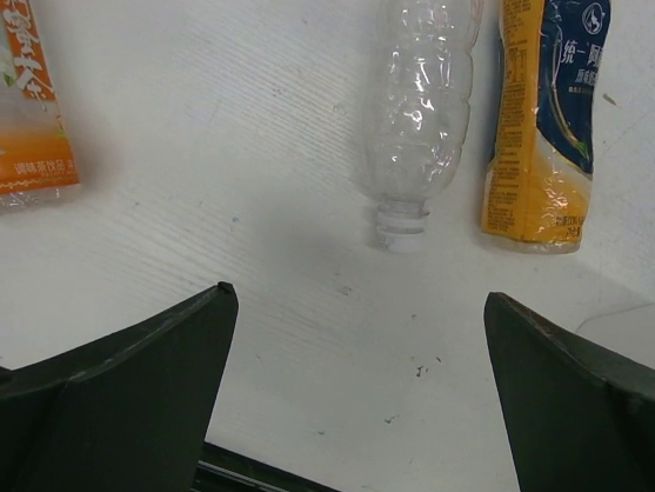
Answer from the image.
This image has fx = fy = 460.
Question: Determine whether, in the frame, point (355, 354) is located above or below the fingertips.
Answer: Point (355, 354) appears below the fingertips in the frame.

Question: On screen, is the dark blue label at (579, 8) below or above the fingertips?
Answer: In the camera image, the dark blue label at (579, 8) is above the fingertips.

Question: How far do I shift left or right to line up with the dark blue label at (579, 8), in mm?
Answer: The arm's lateral step to align the jaws with the dark blue label at (579, 8) is 118 mm right.

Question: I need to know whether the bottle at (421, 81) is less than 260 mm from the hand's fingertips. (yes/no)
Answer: yes

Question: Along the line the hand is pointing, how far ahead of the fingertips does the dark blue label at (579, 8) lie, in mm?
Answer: Measured along the approach axis, the fingertips are short of the dark blue label at (579, 8) by 187 mm.

